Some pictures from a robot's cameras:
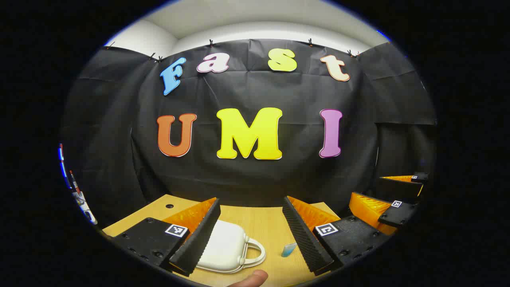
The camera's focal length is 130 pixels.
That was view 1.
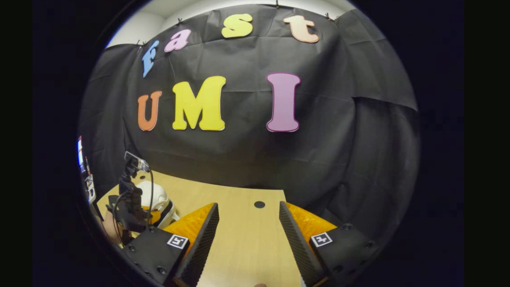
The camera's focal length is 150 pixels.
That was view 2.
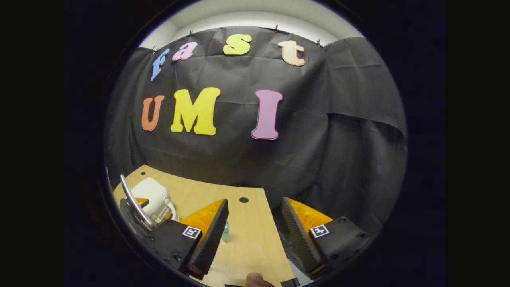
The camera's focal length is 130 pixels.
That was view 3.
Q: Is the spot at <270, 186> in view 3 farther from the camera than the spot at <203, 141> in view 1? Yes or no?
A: yes
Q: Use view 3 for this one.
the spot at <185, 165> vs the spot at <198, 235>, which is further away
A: spot at <185, 165>
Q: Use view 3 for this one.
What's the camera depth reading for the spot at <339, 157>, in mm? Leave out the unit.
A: 734
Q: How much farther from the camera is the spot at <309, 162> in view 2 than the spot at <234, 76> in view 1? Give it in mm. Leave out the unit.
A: 132
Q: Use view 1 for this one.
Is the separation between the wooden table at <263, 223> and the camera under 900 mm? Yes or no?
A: yes
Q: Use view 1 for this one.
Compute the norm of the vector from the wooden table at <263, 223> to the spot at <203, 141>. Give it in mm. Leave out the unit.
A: 576
